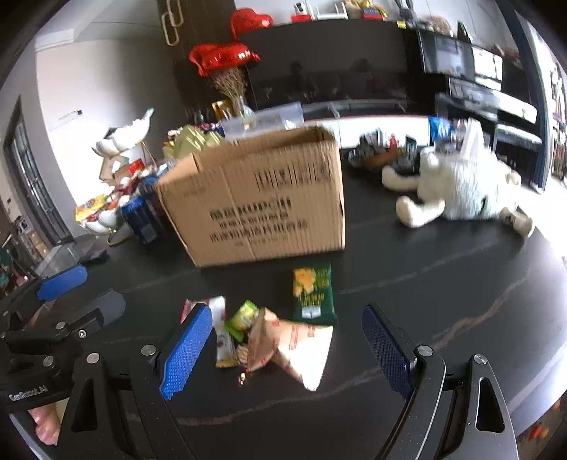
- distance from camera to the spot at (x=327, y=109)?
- about 139.4 centimetres
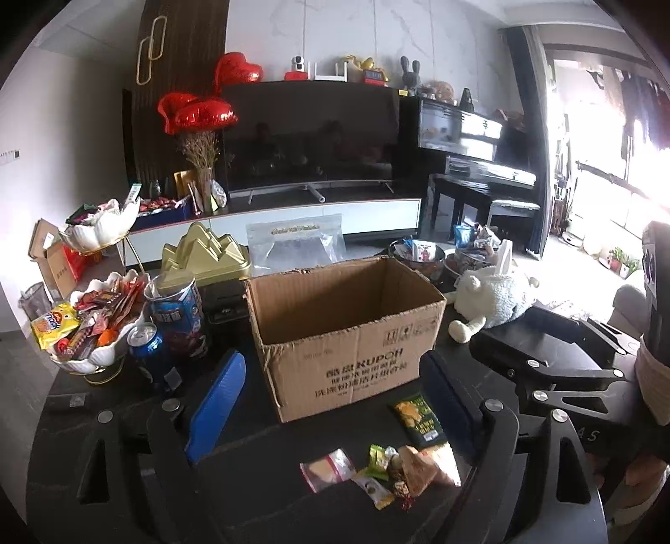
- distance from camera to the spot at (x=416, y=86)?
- about 138.3 centimetres
